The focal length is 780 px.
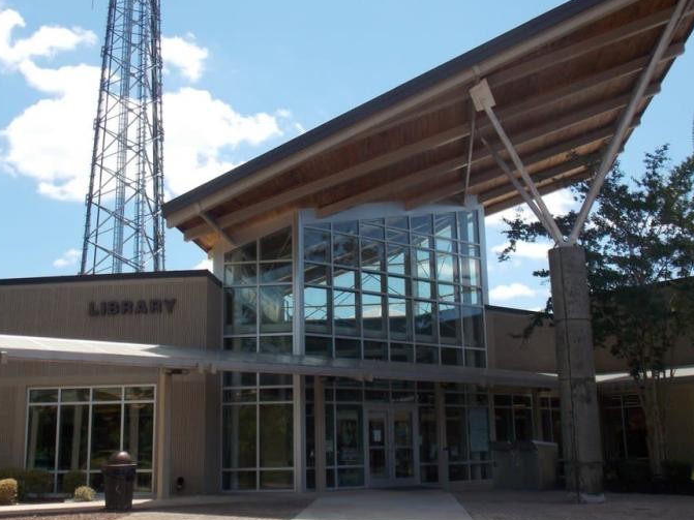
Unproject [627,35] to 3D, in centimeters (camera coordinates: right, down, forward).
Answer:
(582, -466, 1644)

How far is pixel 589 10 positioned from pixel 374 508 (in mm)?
10473

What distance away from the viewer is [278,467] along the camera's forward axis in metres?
19.2

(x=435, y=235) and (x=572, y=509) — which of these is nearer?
(x=572, y=509)

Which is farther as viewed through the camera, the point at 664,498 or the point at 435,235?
the point at 435,235

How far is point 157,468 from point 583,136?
47.1 feet

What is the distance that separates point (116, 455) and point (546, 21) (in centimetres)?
1194

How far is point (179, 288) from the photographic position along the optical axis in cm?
1979

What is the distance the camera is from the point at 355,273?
70.3ft

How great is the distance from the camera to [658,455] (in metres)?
20.0

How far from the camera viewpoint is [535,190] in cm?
1749

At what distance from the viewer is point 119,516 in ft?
46.1

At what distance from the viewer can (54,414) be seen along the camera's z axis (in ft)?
63.4

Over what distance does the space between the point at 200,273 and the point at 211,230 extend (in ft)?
4.91

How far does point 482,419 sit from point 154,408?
9921 mm

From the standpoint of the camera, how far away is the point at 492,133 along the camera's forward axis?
19.7 meters

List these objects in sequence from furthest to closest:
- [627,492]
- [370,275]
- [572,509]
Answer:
[370,275], [627,492], [572,509]

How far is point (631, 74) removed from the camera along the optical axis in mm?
19085

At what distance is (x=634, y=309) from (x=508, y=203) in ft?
25.9

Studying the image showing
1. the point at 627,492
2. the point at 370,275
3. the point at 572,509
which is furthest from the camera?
the point at 370,275

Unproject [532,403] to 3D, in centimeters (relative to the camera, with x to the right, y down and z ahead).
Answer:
(592, 460, 2515)

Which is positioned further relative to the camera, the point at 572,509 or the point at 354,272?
the point at 354,272

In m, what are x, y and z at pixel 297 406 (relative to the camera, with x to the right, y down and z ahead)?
(-1.22, 3.61, 19.19)
